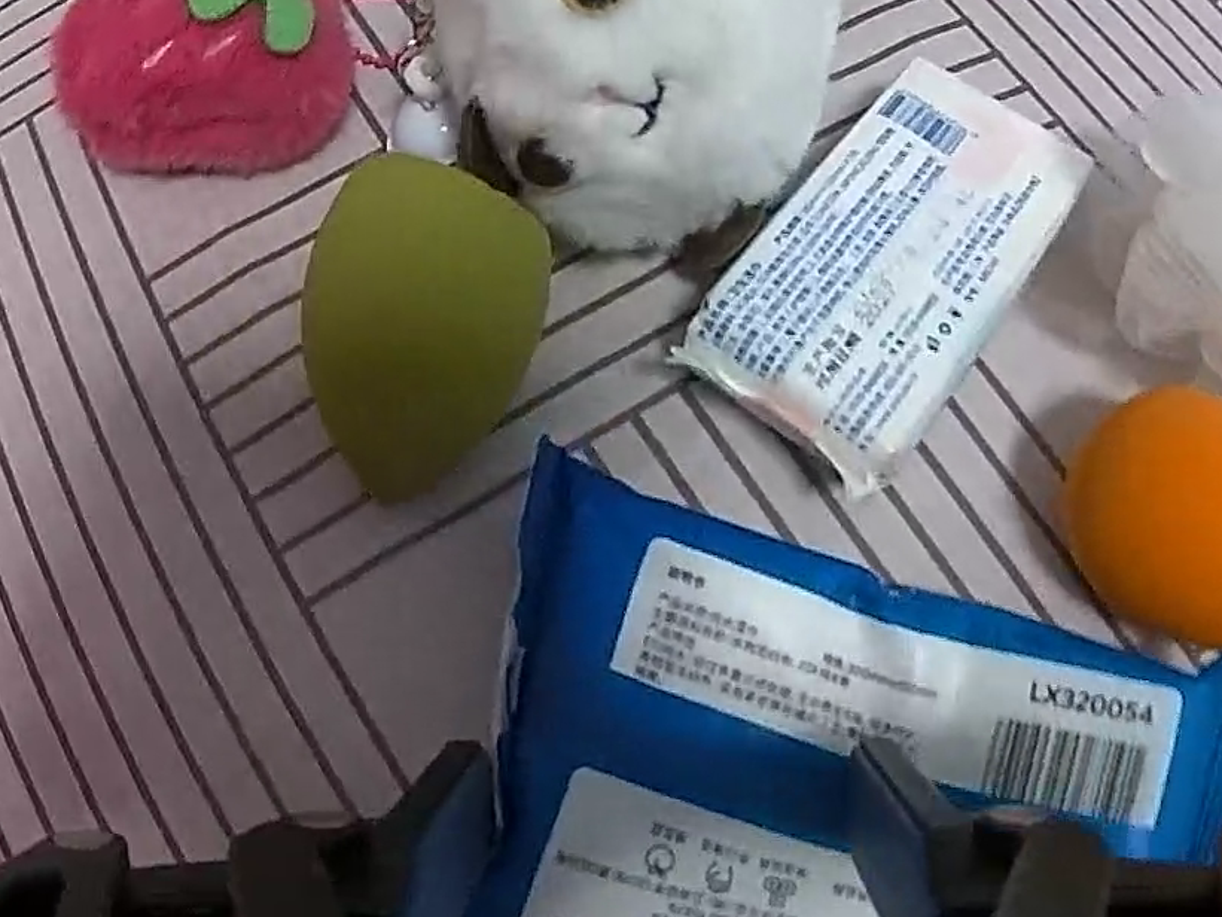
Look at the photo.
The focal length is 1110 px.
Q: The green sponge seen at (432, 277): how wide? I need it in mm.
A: 38 mm or so.
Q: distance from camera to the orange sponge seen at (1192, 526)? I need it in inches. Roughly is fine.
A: The depth is 6 in.
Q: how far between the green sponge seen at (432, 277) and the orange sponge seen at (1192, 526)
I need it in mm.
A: Just about 124 mm.
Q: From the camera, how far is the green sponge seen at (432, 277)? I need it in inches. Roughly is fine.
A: Roughly 6 in from the viewpoint.
